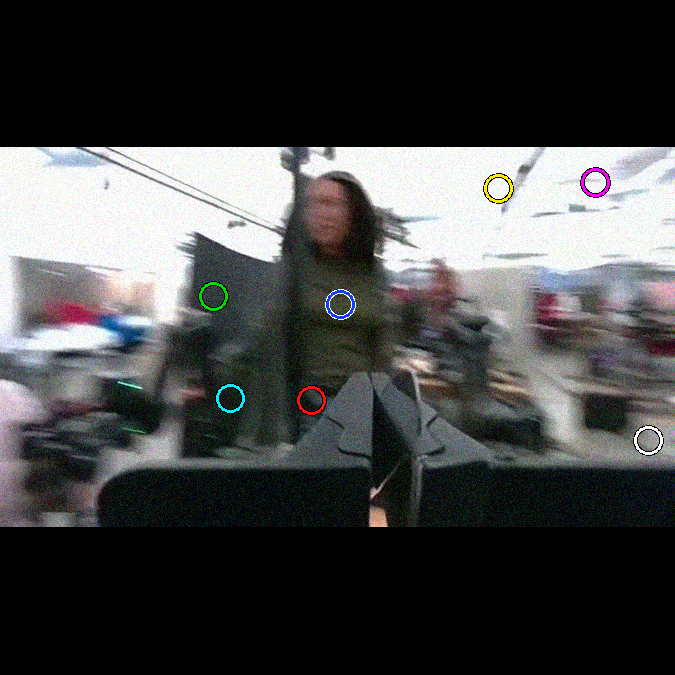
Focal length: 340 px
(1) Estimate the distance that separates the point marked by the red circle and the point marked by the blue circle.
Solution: 1.4ft
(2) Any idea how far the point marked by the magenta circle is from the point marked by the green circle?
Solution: 16.1ft
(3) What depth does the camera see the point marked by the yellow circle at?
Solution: 14.3ft
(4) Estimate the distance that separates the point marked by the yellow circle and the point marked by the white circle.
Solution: 10.5ft
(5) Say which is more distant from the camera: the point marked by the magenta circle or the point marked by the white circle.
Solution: The point marked by the magenta circle
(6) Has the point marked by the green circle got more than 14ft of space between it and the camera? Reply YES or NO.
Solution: NO
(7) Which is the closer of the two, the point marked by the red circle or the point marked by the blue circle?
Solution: The point marked by the red circle
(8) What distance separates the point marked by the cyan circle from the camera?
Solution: 2.8ft
